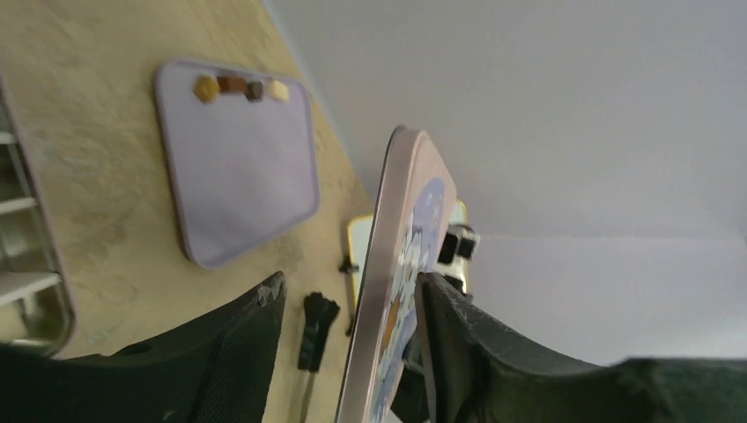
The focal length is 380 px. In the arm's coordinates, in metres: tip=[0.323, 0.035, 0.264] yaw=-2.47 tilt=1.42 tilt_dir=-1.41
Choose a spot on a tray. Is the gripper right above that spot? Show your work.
Tray: at (238, 167)
Going straight down, the gripper lands at: (8, 281)
Gap right in the image ≈ 0.234 m
Gap up in the image ≈ 0.147 m
Image right, in the arm's axes = (cos(yaw), sin(yaw)) = (cos(-2.47), sin(-2.47)) = (-0.783, -0.622)
Image up, in the arm's axes = (-sin(yaw), cos(yaw)) = (0.622, -0.783)
Move = gap right × image right + gap up × image up = 0.234 × (-0.783, -0.622) + 0.147 × (0.622, -0.783) = (-0.092, -0.261) m
New position = tip + move = (0.323, 0.035) + (-0.092, -0.261) = (0.231, -0.226) m
Distance to move = √((-0.092)² + (-0.261)²) = 0.277 m
Lined up (within 0.02 m)? 0.277 ≥ 0.02, so no
